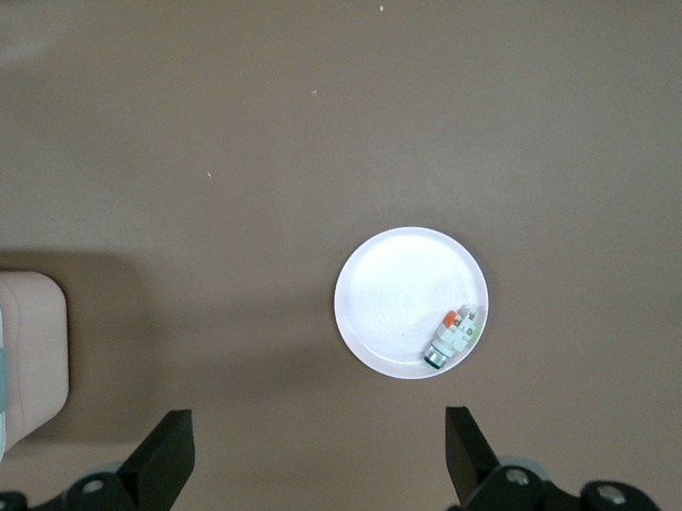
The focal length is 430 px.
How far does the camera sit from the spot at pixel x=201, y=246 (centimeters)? About 54.9 centimeters from the camera.
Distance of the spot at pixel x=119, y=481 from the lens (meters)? Around 0.108 meters.
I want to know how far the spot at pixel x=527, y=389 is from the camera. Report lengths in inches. Roughly 20.7 inches.
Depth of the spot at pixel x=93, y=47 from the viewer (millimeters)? That's 549 millimeters.
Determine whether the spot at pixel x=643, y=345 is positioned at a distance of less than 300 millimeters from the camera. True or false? False
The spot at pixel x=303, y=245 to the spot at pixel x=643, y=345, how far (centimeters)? Around 43.5 centimeters, point to point.
